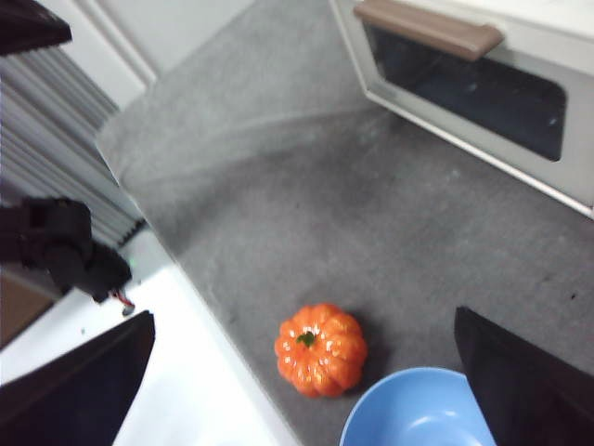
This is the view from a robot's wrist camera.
Prompt: Depth to the bowl at (418,409), please. Measure in centimeters.
Response: It's about 34 centimeters away.

Prompt: Width of the pumpkin at (320,348) please. Measure in centimeters.
Response: Close to 8 centimeters.

Prompt: Now find how far the pumpkin at (320,348) is from the bowl at (418,409). Measure in centimeters.
Response: They're about 9 centimeters apart.

